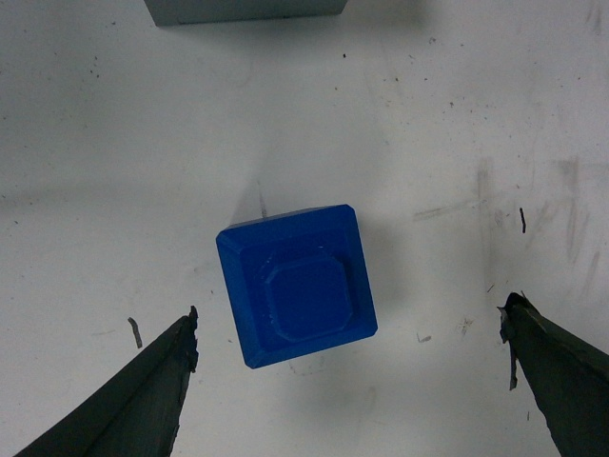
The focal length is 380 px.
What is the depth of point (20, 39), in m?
0.163
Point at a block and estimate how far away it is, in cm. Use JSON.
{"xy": [292, 266], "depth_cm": 10.5}
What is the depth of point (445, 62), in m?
0.200
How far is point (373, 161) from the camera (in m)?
0.195
